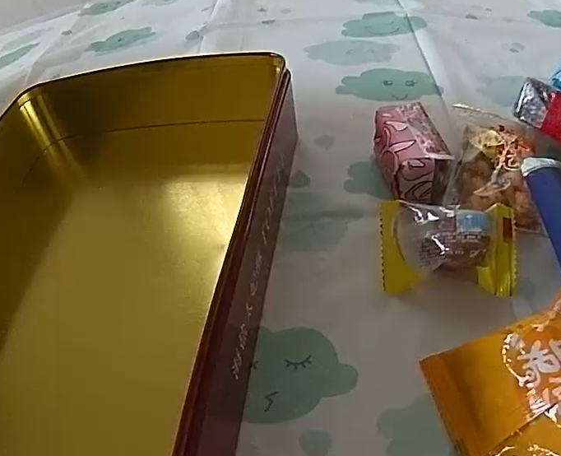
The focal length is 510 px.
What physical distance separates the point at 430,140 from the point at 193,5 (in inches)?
13.74

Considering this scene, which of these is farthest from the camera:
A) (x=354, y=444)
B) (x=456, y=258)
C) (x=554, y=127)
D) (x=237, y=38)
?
(x=237, y=38)

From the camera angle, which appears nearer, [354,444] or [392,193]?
[354,444]

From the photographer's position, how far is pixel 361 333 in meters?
0.200

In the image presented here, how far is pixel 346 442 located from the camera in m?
0.170

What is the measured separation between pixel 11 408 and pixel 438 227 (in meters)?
0.204

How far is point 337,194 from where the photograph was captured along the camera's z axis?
0.845 ft

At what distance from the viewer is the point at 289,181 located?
0.885 feet

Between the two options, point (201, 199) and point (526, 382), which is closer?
point (526, 382)

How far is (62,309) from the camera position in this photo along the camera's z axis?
0.757 feet

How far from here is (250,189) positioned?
19.2 centimetres

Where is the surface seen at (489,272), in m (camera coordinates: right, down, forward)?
(0.086, 0.016, 0.196)

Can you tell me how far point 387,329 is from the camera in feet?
0.657

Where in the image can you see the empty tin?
(65,296)

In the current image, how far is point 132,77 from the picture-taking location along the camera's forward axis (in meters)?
0.288

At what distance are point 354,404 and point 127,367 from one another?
0.097 metres

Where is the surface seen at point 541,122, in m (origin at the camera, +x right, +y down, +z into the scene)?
(0.144, -0.066, 0.255)

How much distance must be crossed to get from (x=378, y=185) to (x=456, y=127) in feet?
0.240
